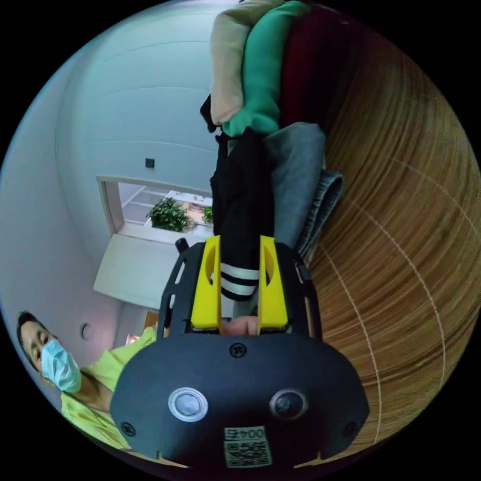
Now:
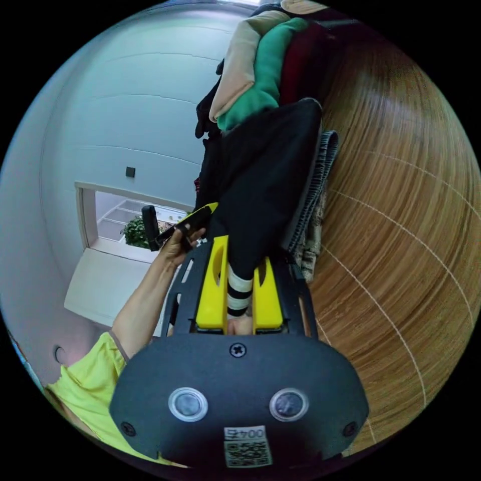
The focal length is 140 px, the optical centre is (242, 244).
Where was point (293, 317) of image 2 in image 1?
on the gripper
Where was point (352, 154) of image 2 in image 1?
[351, 210]
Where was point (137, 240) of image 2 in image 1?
[162, 223]
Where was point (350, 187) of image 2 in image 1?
[335, 253]
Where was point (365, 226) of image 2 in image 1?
[331, 300]
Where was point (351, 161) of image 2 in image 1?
[347, 219]
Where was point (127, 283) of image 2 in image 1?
[153, 266]
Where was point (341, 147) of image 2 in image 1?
[342, 192]
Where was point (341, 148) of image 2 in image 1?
[343, 194]
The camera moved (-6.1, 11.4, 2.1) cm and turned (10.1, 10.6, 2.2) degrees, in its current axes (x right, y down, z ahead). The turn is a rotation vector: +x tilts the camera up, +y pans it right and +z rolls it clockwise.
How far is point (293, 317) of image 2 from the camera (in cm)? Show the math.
Same point in image 1: it moves with the camera, so can't triangulate
Estimated depth ≈ 6.2 cm
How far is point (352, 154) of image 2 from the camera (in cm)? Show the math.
Same point in image 1: (351, 210)
Lens distortion: too large to triangulate
Estimated depth ≈ 14.3 cm
